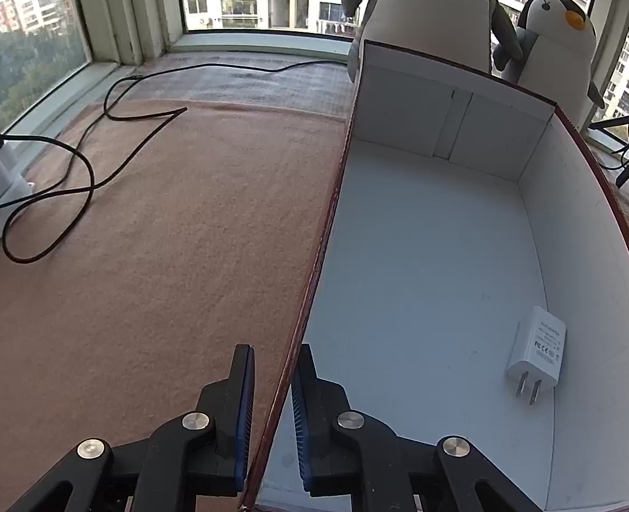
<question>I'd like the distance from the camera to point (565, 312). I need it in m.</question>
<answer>Roughly 0.200 m.</answer>
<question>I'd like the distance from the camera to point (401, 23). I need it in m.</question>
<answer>Roughly 0.303 m.</answer>
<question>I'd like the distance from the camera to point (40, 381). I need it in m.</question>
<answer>Roughly 0.156 m.</answer>
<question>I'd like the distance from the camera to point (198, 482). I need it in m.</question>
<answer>Roughly 0.061 m.</answer>
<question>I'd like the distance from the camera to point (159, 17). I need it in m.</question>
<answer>Roughly 0.400 m.</answer>
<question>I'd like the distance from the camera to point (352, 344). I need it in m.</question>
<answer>Roughly 0.198 m.</answer>
